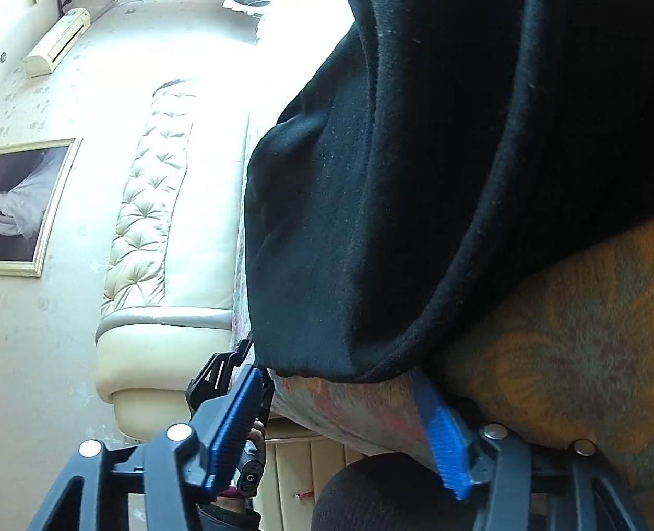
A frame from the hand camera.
1. depth from camera for the point at [122, 144]
(a) 1.471 metres (b) 2.816 metres
(a) 1.471 metres
2. how far between the point at [279, 472] and the point at [96, 145]
(a) 0.670 metres (b) 1.922 metres (c) 0.952 metres (d) 1.352 metres
(b) 1.922 metres
3. What is the true 3D distance from the point at [122, 144] to the point at [253, 121]?
(a) 0.991 metres (b) 0.470 metres (c) 0.223 metres (d) 0.106 metres
(a) 0.991 metres
4. If I'm looking through this camera, how far away is the point at [220, 233]?
(a) 4.050 metres (b) 2.142 metres (c) 1.133 metres
(c) 1.133 metres
5. How much more depth does the point at [137, 57] have than the point at [279, 472]?
(a) 0.435 metres (b) 0.743 metres (c) 0.255 metres (d) 1.268 metres
(b) 0.743 metres
